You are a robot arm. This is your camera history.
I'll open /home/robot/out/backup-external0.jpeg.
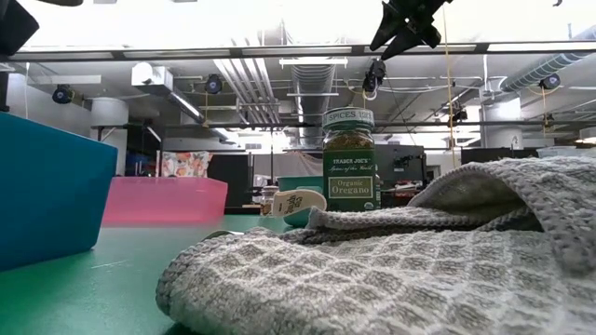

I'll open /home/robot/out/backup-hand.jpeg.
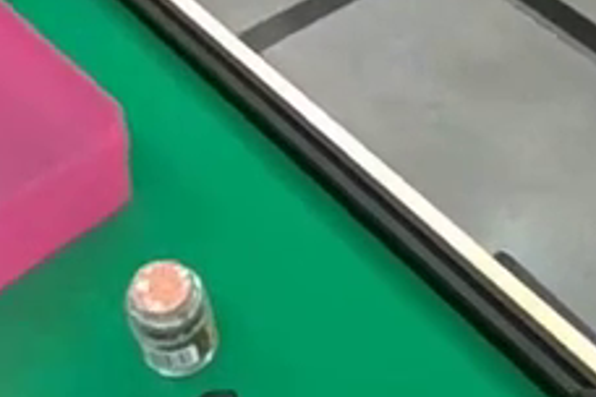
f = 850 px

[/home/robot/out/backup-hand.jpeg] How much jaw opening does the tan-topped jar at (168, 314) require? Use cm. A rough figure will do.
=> 4
